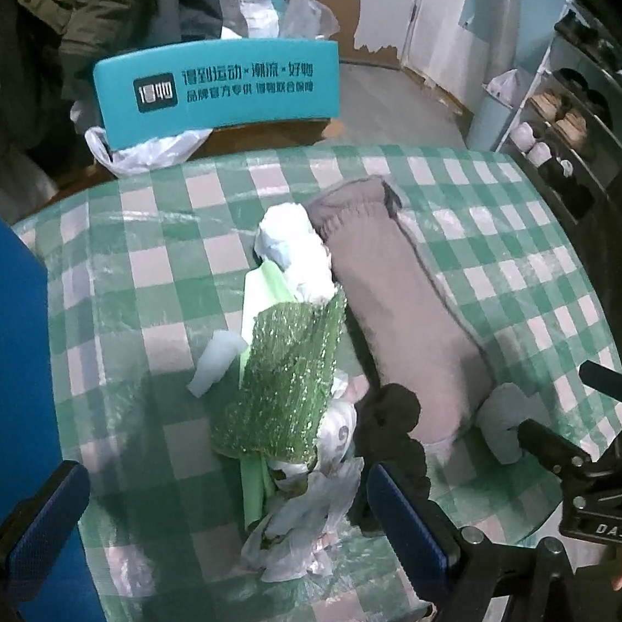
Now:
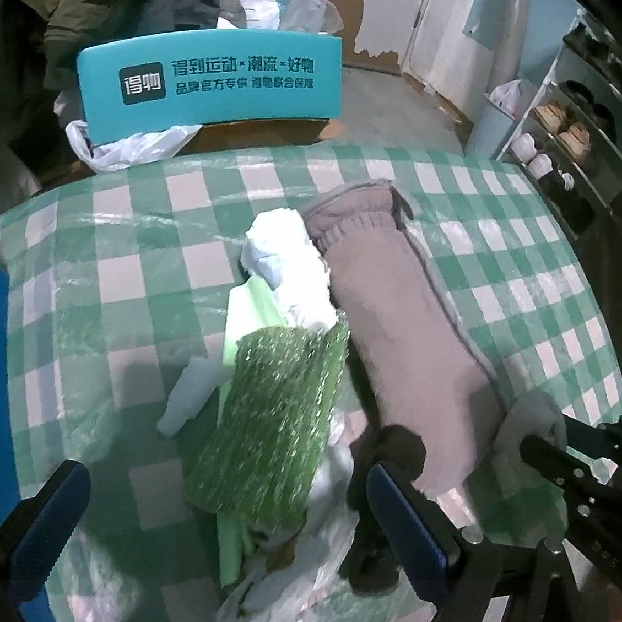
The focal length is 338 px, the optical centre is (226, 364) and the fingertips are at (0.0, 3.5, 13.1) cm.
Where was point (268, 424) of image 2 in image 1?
[282, 377]
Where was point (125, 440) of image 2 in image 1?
[160, 402]
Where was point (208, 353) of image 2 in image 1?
[229, 328]
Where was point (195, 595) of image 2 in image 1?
[222, 540]
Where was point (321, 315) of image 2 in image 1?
[324, 290]
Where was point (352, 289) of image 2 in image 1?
[351, 269]
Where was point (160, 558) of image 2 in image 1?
[191, 506]
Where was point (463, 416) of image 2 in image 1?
[455, 379]
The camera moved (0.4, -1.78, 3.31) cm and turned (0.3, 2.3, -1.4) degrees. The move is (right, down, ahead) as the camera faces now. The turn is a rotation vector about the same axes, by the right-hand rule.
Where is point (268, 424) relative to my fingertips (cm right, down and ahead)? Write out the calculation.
Match in image 1: (282, 377)
Lens distortion: small
With the camera's turn undone = (282, 377) rotated by (-0.3, -2.3, 1.4) degrees = (268, 380)
Shift in y = 380 - 424 = -44 px
Pixels from centre = 380 - 364 = 16 px
Depth = (focal length × move down - pixels from centre × move ahead) / shift = (338 × (-1.78) - 16 × 3.31) / (-44) = (-601.64 - 52.96) / (-44) = -654.6 / (-44) = 14.9 cm
Right of the camera = (x - centre x) × depth / focal length = (268 - 226) × 14.9 / 338 = 1.9 cm
Down from the camera = (y - centre y) × depth / focal length = (424 - 364) × 14.9 / 338 = 2.6 cm
From the fingertips = (right, down, depth) - fingertips = (1.9, 2.6, 14.9) - (0.0, 3.5, 13.1) = (1.9, -0.9, 1.8) cm
Between the fingers? no
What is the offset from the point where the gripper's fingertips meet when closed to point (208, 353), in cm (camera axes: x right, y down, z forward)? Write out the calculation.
Match in image 1: (229, 328)
Lens distortion: small
With the camera's turn undone = (229, 328) rotated by (-0.3, -2.3, 1.4) degrees = (216, 330)
Shift in y = 330 - 353 = -23 px
Pixels from centre = 330 - 364 = -34 px
Depth = (focal length × move down - pixels from centre × move ahead) / shift = (338 × (-1.78) - (-34) × 3.31) / (-23) = (-601.64 - (-112.54)) / (-23) = -489.1 / (-23) = 21.3 cm
Right of the camera = (x - centre x) × depth / focal length = (208 - 226) × 21.3 / 338 = -1.1 cm
Down from the camera = (y - centre y) × depth / focal length = (353 - 364) × 21.3 / 338 = -0.7 cm
From the fingertips = (right, down, depth) - fingertips = (-1.1, -0.7, 21.3) - (0.0, 3.5, 13.1) = (-1.1, -4.2, 8.2) cm
Between the fingers? no
